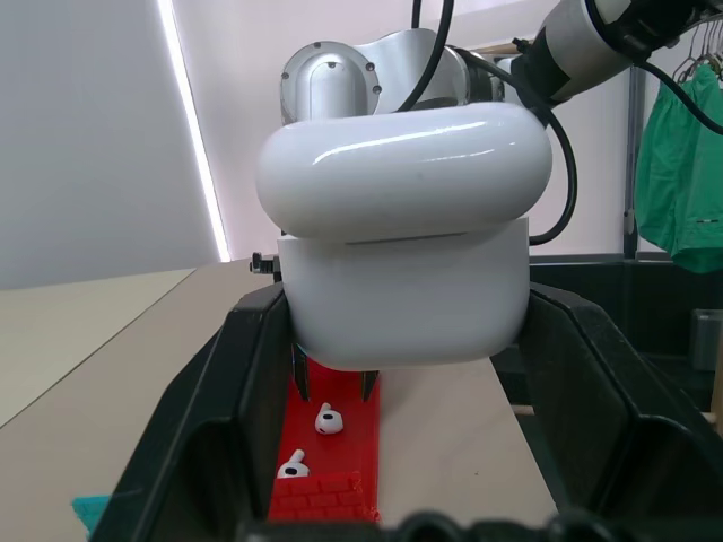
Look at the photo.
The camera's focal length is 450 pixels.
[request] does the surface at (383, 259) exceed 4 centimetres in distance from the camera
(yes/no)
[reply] Yes.
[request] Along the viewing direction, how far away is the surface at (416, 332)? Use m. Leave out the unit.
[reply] 0.087
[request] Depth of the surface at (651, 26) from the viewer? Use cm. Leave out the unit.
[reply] 24.8
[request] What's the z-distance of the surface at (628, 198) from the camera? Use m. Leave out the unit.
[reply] 1.052
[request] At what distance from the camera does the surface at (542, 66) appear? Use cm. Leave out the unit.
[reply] 30.1
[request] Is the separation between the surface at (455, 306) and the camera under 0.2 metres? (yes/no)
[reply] Yes.
